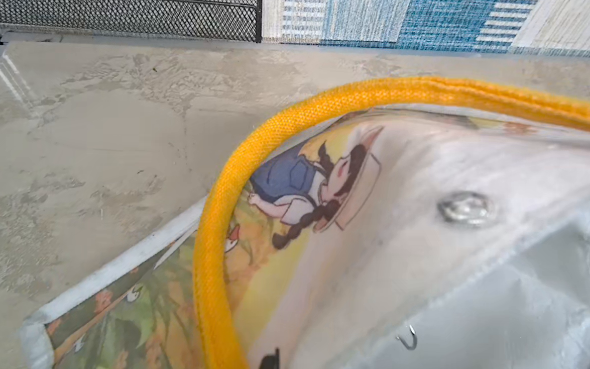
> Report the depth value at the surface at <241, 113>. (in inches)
About 18 inches.
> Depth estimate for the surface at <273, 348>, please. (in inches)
About 4 inches.
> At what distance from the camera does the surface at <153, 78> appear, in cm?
About 47 centimetres.
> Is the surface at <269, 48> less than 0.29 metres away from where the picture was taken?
No.
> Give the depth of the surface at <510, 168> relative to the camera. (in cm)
About 8 centimetres.
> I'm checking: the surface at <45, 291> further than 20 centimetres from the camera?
Yes.
